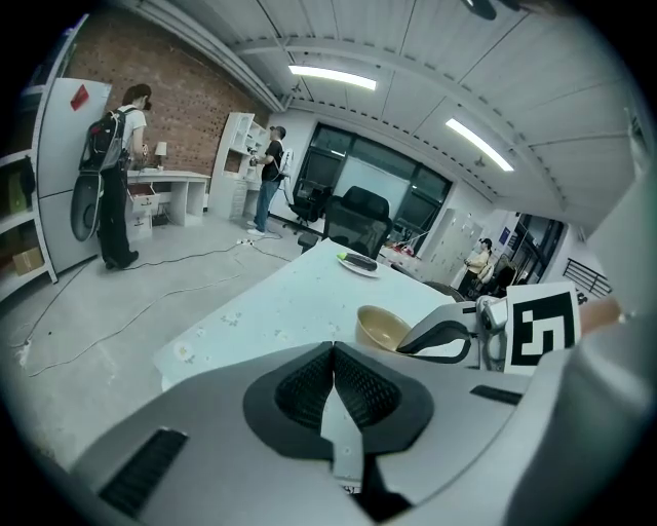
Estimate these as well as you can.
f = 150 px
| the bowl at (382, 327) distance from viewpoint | 0.27 meters |
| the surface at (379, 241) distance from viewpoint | 1.11 meters |
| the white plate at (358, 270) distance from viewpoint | 0.50 meters |
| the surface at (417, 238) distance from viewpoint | 3.58 meters |
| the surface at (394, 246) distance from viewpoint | 3.57 meters |
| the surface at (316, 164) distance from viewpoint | 3.36 meters |
